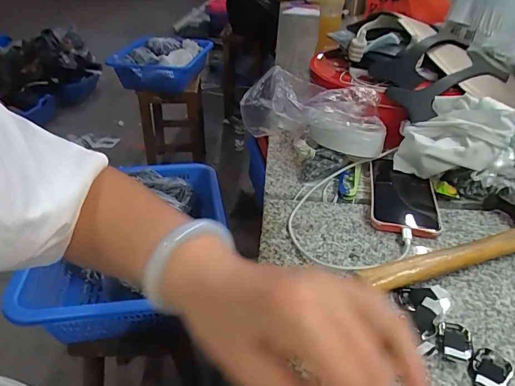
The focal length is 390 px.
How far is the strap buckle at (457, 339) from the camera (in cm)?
30.6
